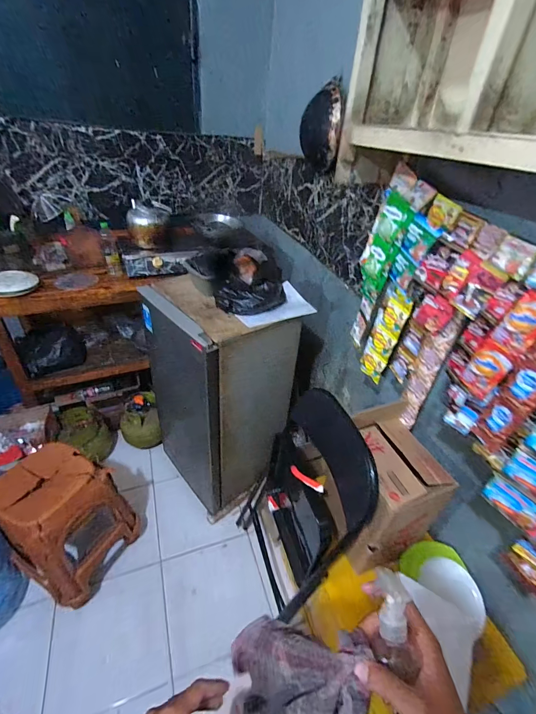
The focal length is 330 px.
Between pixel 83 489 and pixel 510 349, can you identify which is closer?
pixel 510 349

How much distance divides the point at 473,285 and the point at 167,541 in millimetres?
1580

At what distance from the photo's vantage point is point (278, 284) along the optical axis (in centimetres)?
116.3

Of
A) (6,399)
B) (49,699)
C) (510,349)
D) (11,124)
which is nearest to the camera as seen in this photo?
(510,349)

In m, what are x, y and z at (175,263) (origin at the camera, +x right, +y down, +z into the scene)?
(-0.459, -0.463, 1.608)

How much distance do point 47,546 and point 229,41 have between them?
7.461ft

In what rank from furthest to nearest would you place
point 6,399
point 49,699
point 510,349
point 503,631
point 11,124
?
1. point 6,399
2. point 11,124
3. point 49,699
4. point 503,631
5. point 510,349

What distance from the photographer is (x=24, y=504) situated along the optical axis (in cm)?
108.8

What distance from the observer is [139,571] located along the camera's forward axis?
139.0 cm

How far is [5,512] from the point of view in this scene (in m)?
1.079

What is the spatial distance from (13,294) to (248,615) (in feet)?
5.299

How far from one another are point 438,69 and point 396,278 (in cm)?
51.8

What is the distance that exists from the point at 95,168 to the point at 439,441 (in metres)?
1.939

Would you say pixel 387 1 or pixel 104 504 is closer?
pixel 387 1

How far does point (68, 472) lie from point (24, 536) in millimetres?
214

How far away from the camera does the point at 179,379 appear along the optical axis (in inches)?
55.50

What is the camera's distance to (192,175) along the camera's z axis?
1878 millimetres

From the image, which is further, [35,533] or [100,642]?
[100,642]

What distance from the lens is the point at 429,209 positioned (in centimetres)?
84.1

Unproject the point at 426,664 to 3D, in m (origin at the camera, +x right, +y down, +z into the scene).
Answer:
(0.155, 0.301, 0.318)

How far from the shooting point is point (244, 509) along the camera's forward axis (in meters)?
1.570

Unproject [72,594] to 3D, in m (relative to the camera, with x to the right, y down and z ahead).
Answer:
(-0.702, 0.856, 1.170)

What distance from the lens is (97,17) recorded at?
1.321 m
